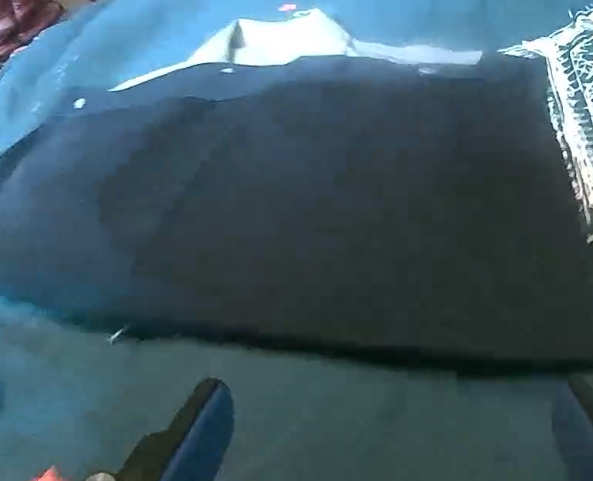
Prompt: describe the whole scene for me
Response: A large dark piece of fabric lies spread across a blue-green cloth-like surface, with a whitish piece showing along its far edge. A white lacy or fringed item is at the right, and something dark red and shiny is in the top left corner. Two dark gripper fingers with blue sides come in from the bottom of the frame.

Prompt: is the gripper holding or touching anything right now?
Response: No, the fingers look open with nothing between them.

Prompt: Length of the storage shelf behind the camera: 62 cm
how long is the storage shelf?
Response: The storage shelf is 62 cm long.

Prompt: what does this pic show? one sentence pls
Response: A wrist or gripper camera view of a dark piece of fabric laid out on a blue-green surface, with two gripper fingers open in front of it.

Prompt: Does the surface at 350,69 lie farther from the camera than the dark navy garment at 272,217?
Response: Yes

Prompt: depth from camera for the surface at 68,83
Answer in metres. A rough figure will do. Number only.
Response: 0.60

